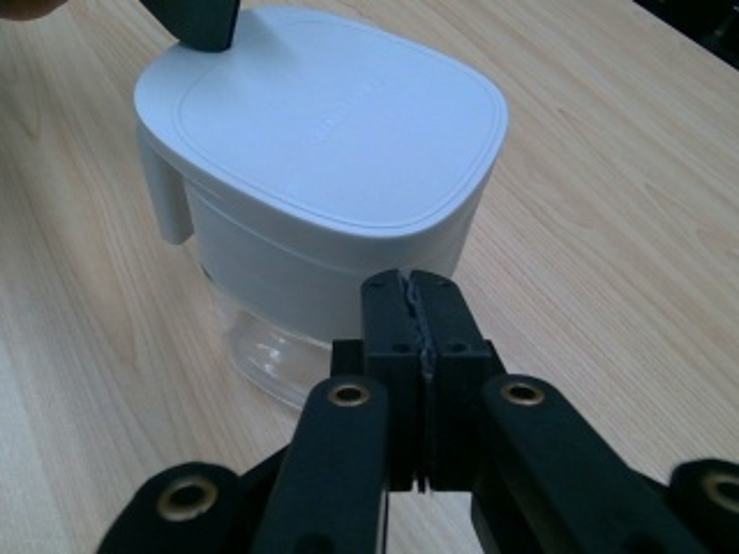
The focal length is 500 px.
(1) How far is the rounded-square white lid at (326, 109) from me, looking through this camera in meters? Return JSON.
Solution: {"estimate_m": 0.11}
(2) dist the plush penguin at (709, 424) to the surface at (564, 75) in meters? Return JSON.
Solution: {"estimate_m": null}
